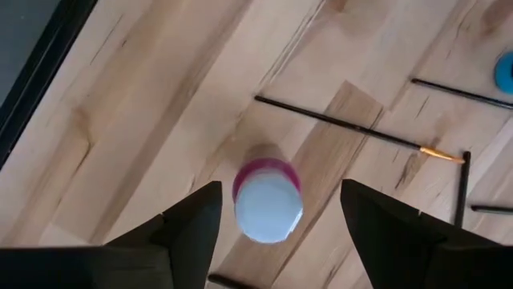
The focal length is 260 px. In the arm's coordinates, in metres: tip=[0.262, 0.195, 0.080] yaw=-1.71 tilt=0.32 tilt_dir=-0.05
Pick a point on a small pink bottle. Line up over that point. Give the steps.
Small pink bottle: pixel (268, 200)
Spot straight below the gripper: (286, 185)
Error right in the picture ≈ -0.008 m
Error up in the picture ≈ -0.006 m
Picture right, in the arm's axes = (cos(yaw), sin(yaw)) = (cos(-1.71), sin(-1.71)) = (-0.139, -0.990)
Picture up, in the arm's axes = (-sin(yaw), cos(yaw)) = (0.990, -0.139)
Move = error right × picture right + error up × picture up = -0.008 × (-0.139, -0.990) + (-0.006) × (0.990, -0.139) = (-0.005, 0.009) m
Goal = tip + move = (0.262, 0.195) + (-0.005, 0.009) = (0.257, 0.204) m
Distance to move = √((-0.005)² + 0.009²) = 0.010 m
Lined up already (within 0.02 m)? 0.010 < 0.02, so yes
